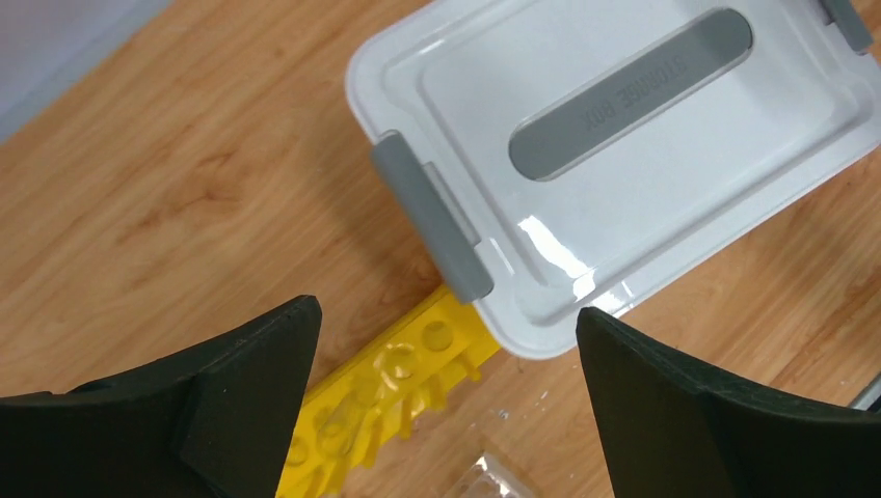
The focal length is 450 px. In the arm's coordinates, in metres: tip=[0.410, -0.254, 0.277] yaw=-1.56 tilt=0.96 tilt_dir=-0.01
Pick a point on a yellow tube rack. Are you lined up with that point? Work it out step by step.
Yellow tube rack: at (396, 381)
Going straight down, the gripper lands at: (440, 299)
Gap right in the picture ≈ -0.030 m
Gap up in the picture ≈ -0.057 m
Picture right, in the arm's axes = (cos(yaw), sin(yaw)) = (cos(-1.56), sin(-1.56)) = (0.011, -1.000)
Picture up, in the arm's axes = (-sin(yaw), cos(yaw)) = (1.000, 0.011)
Move = gap right * picture right + gap up * picture up = -0.030 * (0.011, -1.000) + (-0.057) * (1.000, 0.011) = (-0.057, 0.029) m
Goal = tip + move = (0.410, -0.254) + (-0.057, 0.029) = (0.353, -0.225) m
Length of the move = sqrt((-0.057)^2 + 0.029^2) = 0.064 m
Lined up (within 0.02 m)? 0.064 >= 0.02, so no
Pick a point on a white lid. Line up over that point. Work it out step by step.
White lid: at (585, 236)
Going straight down, the gripper lands at: (440, 299)
Gap right in the picture ≈ 0.080 m
Gap up in the picture ≈ 0.039 m
Picture right, in the arm's axes = (cos(yaw), sin(yaw)) = (cos(-1.56), sin(-1.56)) = (0.011, -1.000)
Picture up, in the arm's axes = (-sin(yaw), cos(yaw)) = (1.000, 0.011)
Move = gap right * picture right + gap up * picture up = 0.080 * (0.011, -1.000) + 0.039 * (1.000, 0.011) = (0.040, -0.080) m
Goal = tip + move = (0.410, -0.254) + (0.040, -0.080) = (0.450, -0.334) m
Length of the move = sqrt(0.040^2 + (-0.080)^2) = 0.089 m
Lined up already (within 0.02 m)? 0.089 >= 0.02, so no
